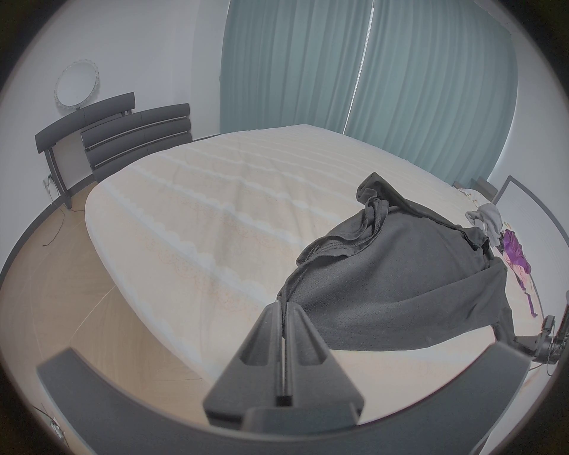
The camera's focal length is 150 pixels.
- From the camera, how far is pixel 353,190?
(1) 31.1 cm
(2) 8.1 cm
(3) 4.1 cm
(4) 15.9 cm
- 1
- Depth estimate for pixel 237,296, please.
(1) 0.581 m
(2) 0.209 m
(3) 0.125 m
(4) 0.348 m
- 3
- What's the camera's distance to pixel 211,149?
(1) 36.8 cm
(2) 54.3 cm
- 1
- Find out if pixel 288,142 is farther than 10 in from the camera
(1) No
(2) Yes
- 2
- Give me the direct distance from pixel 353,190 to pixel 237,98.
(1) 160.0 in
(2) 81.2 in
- 2
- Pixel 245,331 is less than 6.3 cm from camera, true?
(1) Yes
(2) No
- 2
